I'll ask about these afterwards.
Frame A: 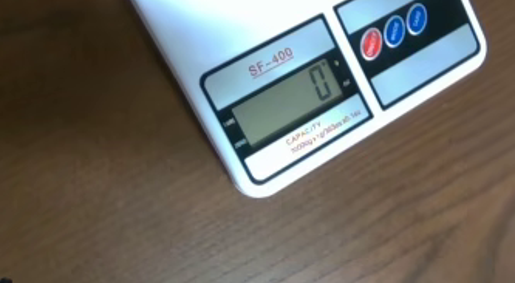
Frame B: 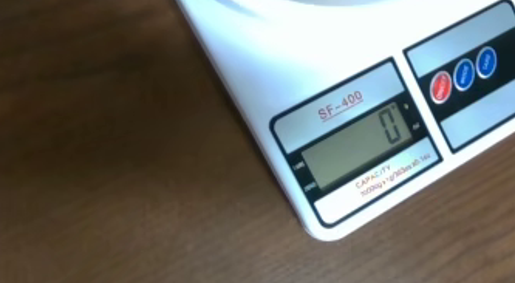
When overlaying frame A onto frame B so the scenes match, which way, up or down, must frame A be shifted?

Down.

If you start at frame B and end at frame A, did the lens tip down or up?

Down.

